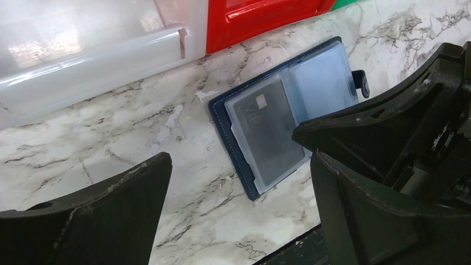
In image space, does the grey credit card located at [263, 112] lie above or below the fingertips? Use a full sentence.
The grey credit card located at [263, 112] appears above the fingertips in the frame.
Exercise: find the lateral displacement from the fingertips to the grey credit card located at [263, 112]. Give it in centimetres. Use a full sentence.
The horizontal offset in the image from the tool tip to the grey credit card is 1.6 cm right.
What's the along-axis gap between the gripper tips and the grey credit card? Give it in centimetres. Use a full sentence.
The grey credit card lies ahead of the gripper tips, along the gripper axis, by 7.2 cm.
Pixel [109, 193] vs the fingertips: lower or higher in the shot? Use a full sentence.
In the shot, pixel [109, 193] appears lower than the fingertips.
